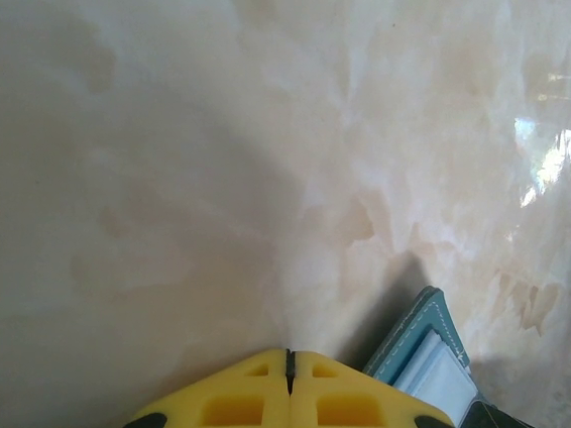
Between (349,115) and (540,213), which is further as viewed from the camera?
(540,213)

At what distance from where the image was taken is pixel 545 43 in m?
0.13

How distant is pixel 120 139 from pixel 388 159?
6.3cm

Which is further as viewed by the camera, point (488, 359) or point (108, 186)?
point (488, 359)

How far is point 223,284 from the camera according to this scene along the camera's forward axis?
0.08 meters

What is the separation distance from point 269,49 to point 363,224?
0.05m

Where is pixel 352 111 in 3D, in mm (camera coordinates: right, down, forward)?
(15, -22, 87)

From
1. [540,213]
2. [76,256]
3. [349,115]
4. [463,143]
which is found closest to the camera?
[76,256]

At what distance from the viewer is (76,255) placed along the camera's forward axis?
0.06 m

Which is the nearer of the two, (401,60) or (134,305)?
(134,305)

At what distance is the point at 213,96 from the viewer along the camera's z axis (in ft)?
0.22

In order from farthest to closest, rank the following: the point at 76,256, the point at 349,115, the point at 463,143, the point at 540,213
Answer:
1. the point at 540,213
2. the point at 463,143
3. the point at 349,115
4. the point at 76,256

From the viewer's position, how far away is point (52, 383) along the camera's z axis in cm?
6.4

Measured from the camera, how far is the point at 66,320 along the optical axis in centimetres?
6.2

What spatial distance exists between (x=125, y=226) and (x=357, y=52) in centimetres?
5.8

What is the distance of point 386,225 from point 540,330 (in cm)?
15.5

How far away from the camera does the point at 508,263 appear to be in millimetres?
157

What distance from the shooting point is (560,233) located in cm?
18.2

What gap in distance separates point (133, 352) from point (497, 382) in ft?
0.59

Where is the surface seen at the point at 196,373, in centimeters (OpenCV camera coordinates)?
(-1.8, 3.3, 8.0)

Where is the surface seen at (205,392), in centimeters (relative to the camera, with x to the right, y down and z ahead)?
(-1.4, 3.2, 7.0)

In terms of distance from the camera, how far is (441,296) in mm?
111

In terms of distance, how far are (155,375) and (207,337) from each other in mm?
12
